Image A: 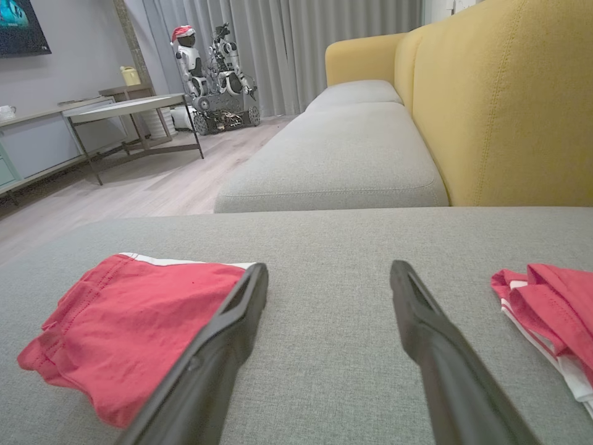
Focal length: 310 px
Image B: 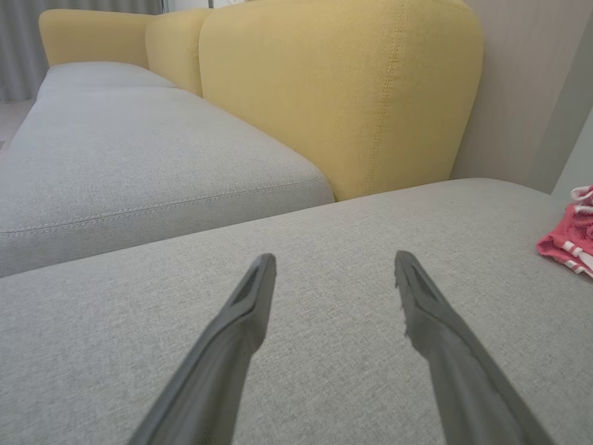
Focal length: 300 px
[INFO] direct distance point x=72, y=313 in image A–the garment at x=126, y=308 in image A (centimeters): 4.3
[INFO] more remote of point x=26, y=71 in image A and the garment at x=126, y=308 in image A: point x=26, y=71 in image A
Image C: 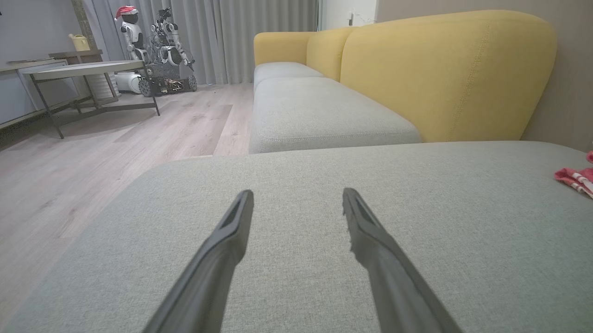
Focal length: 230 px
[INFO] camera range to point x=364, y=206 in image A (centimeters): 66.7
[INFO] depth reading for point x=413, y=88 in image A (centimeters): 145.9
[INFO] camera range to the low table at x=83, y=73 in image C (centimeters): 150.0
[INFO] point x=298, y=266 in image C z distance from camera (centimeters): 24.2
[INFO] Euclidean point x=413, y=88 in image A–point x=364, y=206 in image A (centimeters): 108.1
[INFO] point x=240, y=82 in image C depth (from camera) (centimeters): 355.5
